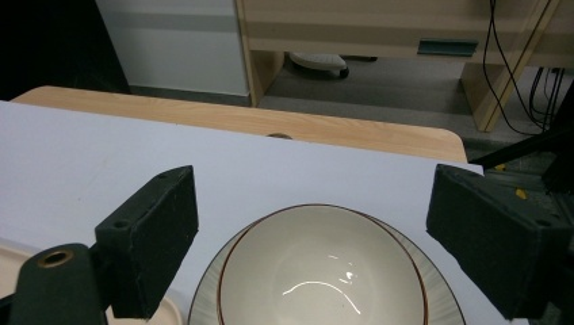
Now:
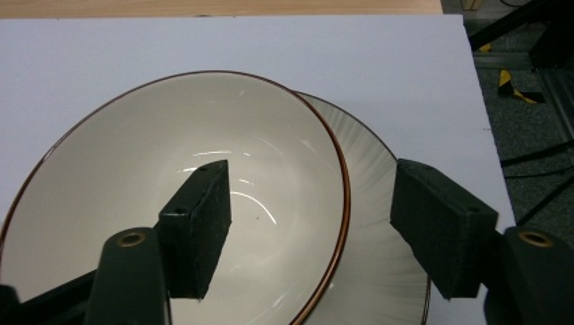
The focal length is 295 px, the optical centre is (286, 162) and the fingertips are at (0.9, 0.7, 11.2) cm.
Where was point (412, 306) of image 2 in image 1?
out of view
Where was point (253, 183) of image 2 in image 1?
[340, 279]
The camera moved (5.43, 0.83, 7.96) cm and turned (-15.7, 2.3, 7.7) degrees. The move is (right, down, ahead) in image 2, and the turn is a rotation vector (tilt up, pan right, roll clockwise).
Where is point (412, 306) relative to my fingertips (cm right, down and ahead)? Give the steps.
Match in image 1: out of view, so can't triangulate
Estimated depth ≈ 11.9 cm
Right of the camera = (x − centre x) × depth ÷ focal length = (412 − 286) × 11.9 ÷ 295 = 5.1 cm
Down from the camera = (y − centre y) × depth ÷ focal length = (306 − 162) × 11.9 ÷ 295 = 5.8 cm
From the fingertips = (right, down, depth) − fingertips = (5.1, 5.8, 11.9) − (0.9, 0.7, 11.2) = (4.2, 5.1, 0.7) cm
Between the fingers? no
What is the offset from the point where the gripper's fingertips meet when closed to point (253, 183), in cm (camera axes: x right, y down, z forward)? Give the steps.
Match in image 1: (340, 279)
Lens distortion: small
Without the rotation = (340, 279) rotated by (15.7, -2.3, -7.7) degrees = (334, 186)
Shift in x = 334 − 253 = 81 px
Pixels from centre = 334 − 286 = 48 px
Depth = (focal length × move right − pixels from centre × move ahead) ÷ shift = (295 × 5.43 − 48 × 7.96) ÷ 81 = (1601.85 − 382.08) ÷ 81 = 1219.77 ÷ 81 = 15.1 cm
Right of the camera = (x − centre x) × depth ÷ focal length = (253 − 286) × 15.1 ÷ 295 = -1.7 cm
Down from the camera = (y − centre y) × depth ÷ focal length = (183 − 162) × 15.1 ÷ 295 = 1.1 cm
From the fingertips = (right, down, depth) − fingertips = (-1.7, 1.1, 15.1) − (0.9, 0.7, 11.2) = (-2.6, 0.4, 3.9) cm
Between the fingers? no
